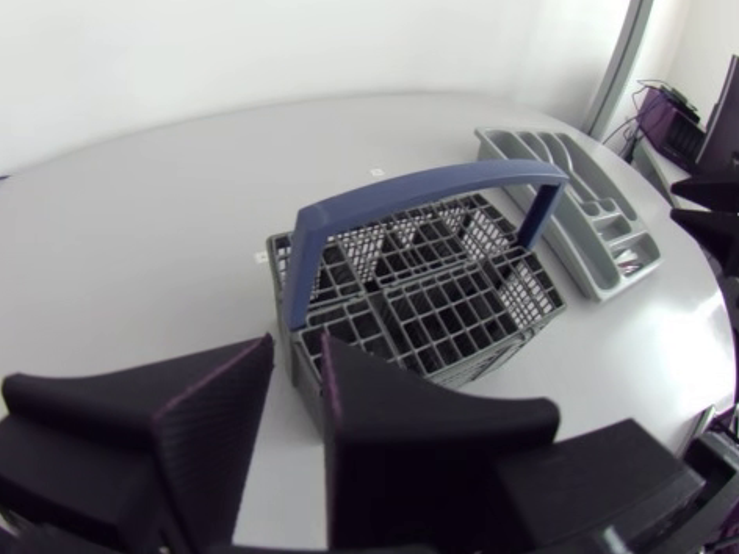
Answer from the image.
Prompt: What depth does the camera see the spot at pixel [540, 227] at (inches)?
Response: 11.1 inches.

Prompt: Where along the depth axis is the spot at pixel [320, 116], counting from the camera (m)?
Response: 0.620 metres.

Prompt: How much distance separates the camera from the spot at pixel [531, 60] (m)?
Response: 0.833 metres.

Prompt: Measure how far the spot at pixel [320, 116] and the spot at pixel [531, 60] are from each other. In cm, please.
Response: 70.7 centimetres.

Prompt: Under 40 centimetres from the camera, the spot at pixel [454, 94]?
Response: No.

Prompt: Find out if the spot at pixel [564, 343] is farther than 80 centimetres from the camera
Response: No.

